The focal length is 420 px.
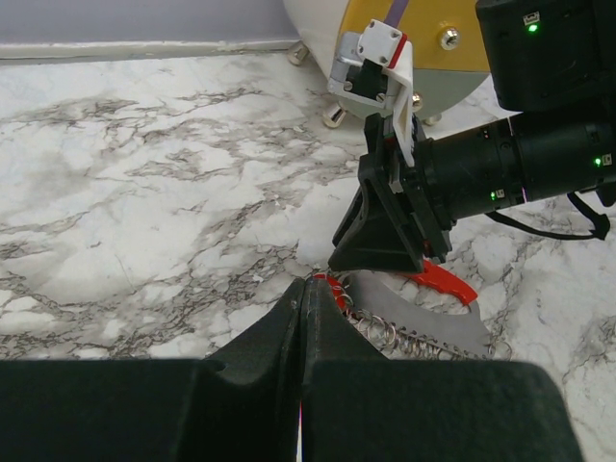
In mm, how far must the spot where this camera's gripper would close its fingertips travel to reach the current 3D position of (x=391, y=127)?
153

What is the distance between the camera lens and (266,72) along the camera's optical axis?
0.528 meters

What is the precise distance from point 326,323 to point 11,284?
0.939ft

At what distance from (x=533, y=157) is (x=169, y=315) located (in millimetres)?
263

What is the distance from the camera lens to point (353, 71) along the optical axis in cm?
22.7

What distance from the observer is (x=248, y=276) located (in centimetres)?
34.6

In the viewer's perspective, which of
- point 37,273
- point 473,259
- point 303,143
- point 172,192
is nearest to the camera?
point 37,273

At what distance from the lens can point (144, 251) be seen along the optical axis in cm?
33.5

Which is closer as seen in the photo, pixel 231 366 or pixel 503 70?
pixel 231 366

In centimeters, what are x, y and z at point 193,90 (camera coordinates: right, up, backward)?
(-12.6, 15.6, -47.0)

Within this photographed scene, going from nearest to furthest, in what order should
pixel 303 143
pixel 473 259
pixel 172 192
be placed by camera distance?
1. pixel 172 192
2. pixel 473 259
3. pixel 303 143

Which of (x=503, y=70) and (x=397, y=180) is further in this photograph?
(x=397, y=180)

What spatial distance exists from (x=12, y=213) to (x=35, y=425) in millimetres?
359

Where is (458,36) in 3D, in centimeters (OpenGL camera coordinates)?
(15.1, 19.6, -41.2)

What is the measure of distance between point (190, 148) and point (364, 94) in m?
0.233

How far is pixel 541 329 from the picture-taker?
0.397 metres

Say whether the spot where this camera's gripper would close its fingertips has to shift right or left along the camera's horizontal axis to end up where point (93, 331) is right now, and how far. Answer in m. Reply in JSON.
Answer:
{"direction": "left", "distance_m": 0.146}

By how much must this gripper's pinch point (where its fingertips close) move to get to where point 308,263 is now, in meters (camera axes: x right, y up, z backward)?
(0.001, -0.008, -0.221)

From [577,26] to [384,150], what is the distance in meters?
0.116

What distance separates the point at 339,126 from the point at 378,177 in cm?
26.4

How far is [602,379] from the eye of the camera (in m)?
0.379

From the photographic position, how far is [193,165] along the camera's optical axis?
40.4cm

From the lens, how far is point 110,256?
1.067ft

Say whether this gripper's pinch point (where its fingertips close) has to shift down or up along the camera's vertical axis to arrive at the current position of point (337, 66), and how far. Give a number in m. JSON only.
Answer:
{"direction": "up", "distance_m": 0.110}

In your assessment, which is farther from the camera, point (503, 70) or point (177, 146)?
point (177, 146)

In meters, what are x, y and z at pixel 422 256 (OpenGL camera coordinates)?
(0.084, -0.019, -0.302)

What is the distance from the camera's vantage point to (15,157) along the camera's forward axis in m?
0.356
